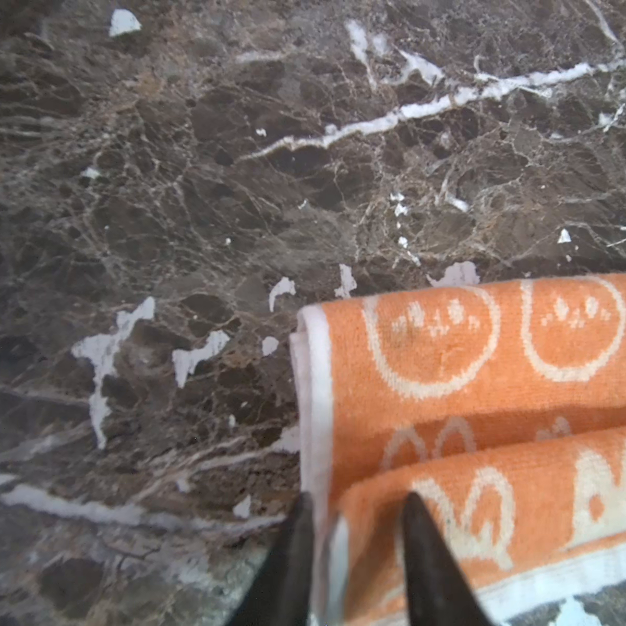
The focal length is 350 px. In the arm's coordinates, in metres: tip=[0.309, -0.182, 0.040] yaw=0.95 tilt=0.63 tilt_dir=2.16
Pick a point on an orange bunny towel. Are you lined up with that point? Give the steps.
Orange bunny towel: at (441, 372)
Going straight down, the gripper lands at: (353, 515)
Offset right in the image: about 0.032 m
Offset up in the image: about 0.034 m
Image right, in the arm's axes = (cos(yaw), sin(yaw)) = (cos(0.95), sin(0.95)) = (0.582, 0.813)
Image up, in the arm's axes = (-sin(yaw), cos(yaw)) = (-0.813, 0.582)
Move = offset right * image right + offset up * image up = 0.032 * (0.582, 0.813) + 0.034 * (-0.813, 0.582) = (-0.009, 0.046) m
Target = tip + move = (0.309, -0.182) + (-0.009, 0.046) = (0.300, -0.136) m
Distance to move = sqrt((-0.009)^2 + 0.046^2) = 0.047 m
Lined up (within 0.02 m)? 0.047 >= 0.02, so no
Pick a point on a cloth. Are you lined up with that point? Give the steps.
Cloth: at (549, 400)
Going straight down, the gripper lands at: (353, 515)
Offset right in the image: about 0.079 m
Offset up in the image: about 0.023 m
Image right, in the arm's axes = (cos(yaw), sin(yaw)) = (cos(0.95), sin(0.95)) = (0.582, 0.813)
Image up, in the arm's axes = (-sin(yaw), cos(yaw)) = (-0.813, 0.582)
Move = offset right * image right + offset up * image up = 0.079 * (0.582, 0.813) + 0.023 * (-0.813, 0.582) = (0.027, 0.078) m
Target = tip + move = (0.309, -0.182) + (0.027, 0.078) = (0.336, -0.104) m
Distance to move = sqrt(0.027^2 + 0.078^2) = 0.083 m
Lined up (within 0.02 m)? 0.083 >= 0.02, so no
